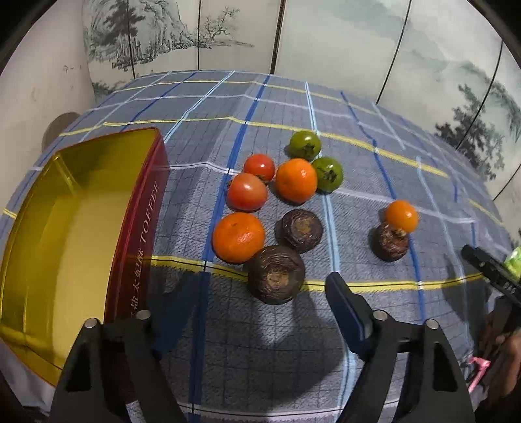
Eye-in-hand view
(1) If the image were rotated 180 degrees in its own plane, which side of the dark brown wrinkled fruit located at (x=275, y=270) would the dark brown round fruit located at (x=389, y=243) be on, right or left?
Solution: left
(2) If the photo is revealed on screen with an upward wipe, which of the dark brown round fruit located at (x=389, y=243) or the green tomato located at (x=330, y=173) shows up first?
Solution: the dark brown round fruit
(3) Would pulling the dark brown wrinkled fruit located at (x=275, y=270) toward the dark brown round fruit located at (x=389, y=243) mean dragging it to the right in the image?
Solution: yes
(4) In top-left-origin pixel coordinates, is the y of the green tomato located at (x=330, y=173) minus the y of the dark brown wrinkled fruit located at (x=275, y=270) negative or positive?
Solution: negative
